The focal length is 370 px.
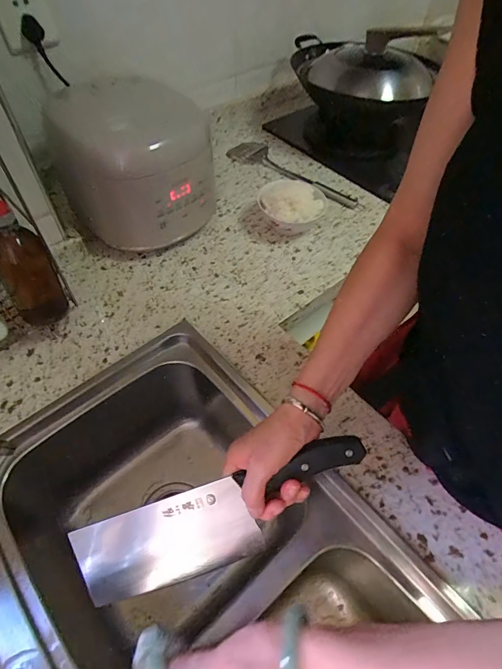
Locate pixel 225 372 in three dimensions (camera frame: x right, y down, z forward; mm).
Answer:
(-37, 56, 542)

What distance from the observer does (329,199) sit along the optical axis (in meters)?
0.792

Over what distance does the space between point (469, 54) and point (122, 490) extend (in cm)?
68.6

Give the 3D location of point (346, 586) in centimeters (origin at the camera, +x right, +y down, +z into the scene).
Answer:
(14.6, 38.7, 57.1)

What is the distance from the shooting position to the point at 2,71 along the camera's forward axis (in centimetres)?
71.3

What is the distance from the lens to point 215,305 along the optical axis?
62.5cm

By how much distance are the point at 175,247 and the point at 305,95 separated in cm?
74.1

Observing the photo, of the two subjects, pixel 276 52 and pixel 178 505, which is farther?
pixel 276 52

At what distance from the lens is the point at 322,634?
28.8 cm

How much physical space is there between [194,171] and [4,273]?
325 mm

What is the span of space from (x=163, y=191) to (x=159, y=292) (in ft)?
0.534

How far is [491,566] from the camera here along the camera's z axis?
1.366 ft

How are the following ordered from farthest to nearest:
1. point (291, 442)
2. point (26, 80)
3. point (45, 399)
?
point (26, 80) → point (45, 399) → point (291, 442)

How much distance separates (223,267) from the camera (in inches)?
26.65

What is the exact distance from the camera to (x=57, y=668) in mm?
356

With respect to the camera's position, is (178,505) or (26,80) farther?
(26,80)

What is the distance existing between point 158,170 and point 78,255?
0.217 meters

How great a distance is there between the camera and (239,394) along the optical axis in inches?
20.82

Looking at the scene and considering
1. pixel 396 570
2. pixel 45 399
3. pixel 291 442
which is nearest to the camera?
pixel 291 442

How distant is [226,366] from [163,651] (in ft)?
1.060

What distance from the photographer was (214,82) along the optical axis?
99.6cm

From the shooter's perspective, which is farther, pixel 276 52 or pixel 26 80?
pixel 276 52

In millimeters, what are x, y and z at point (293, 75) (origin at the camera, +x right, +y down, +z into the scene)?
(122, -749, 1074)
